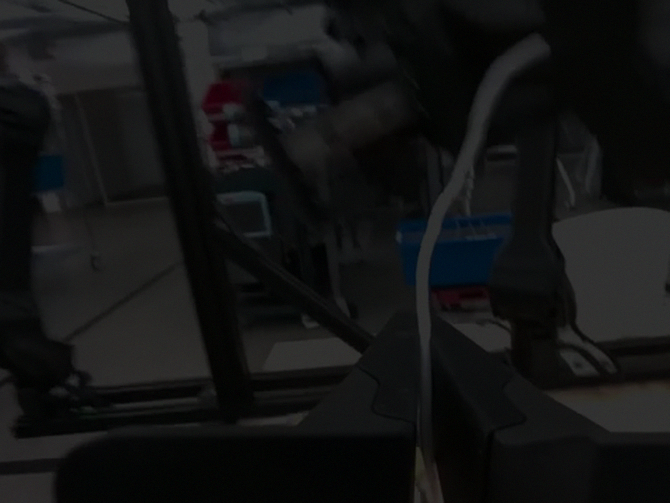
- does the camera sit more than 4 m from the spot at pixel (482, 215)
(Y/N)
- N.
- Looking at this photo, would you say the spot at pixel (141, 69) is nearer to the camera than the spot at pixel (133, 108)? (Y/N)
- Y.
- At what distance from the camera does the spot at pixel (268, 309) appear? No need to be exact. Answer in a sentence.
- The estimated depth of the spot at pixel (268, 309) from the camera is 2.5 m.
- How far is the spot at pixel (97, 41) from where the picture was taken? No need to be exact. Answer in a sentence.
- From where the picture was taken, the spot at pixel (97, 41) is about 4.9 m away.
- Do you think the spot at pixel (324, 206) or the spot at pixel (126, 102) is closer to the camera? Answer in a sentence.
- Comparing the spot at pixel (324, 206) with the spot at pixel (126, 102), the nearer to the camera is the spot at pixel (324, 206).
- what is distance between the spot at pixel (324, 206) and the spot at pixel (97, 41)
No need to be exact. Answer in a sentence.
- A string stretched from the spot at pixel (324, 206) to the spot at pixel (97, 41) would measure 5.7 m.
